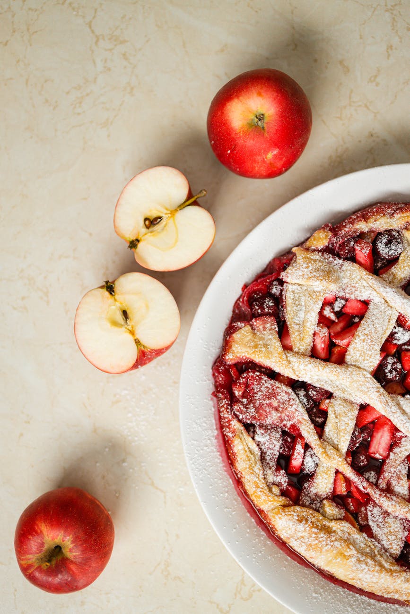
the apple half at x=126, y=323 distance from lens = 18.4 inches
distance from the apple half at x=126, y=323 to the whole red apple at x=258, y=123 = 6.0 inches
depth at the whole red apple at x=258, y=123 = 18.1 inches
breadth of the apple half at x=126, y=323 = 2.7 inches
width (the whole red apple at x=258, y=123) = 2.8 inches
